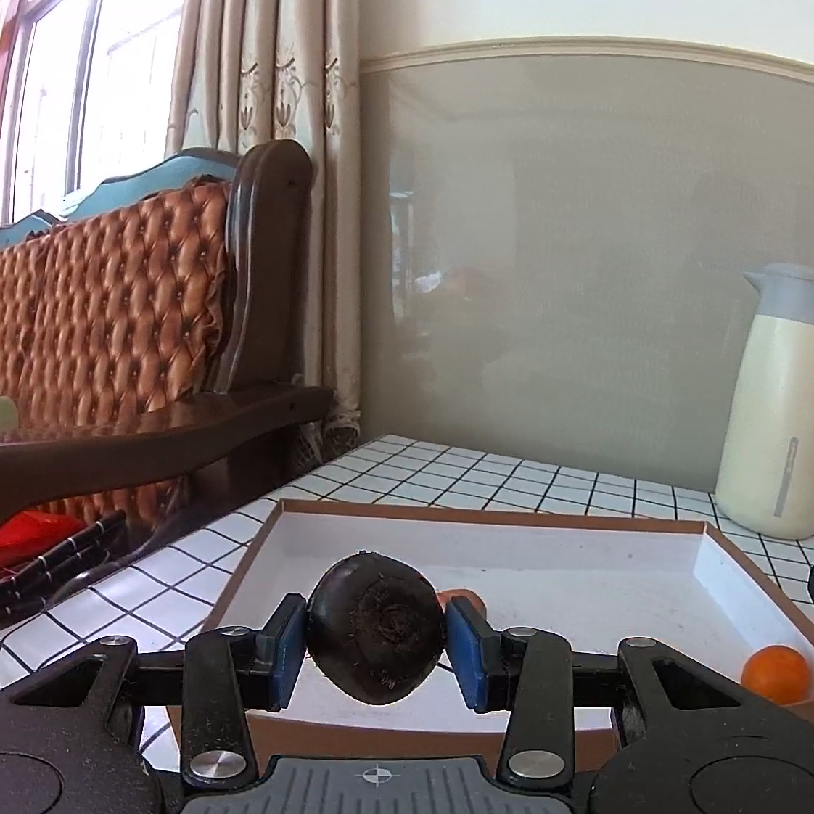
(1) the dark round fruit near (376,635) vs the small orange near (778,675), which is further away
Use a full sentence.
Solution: Between the dark round fruit near (376,635) and the small orange near (778,675), the object deeper in the scene is the small orange.
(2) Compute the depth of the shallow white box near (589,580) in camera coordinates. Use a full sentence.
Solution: The shallow white box near (589,580) sits 37.2 centimetres from the camera.
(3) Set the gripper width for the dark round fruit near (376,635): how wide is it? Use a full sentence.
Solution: To grasp the dark round fruit near (376,635), the gripper must open about 3.8 centimetres.
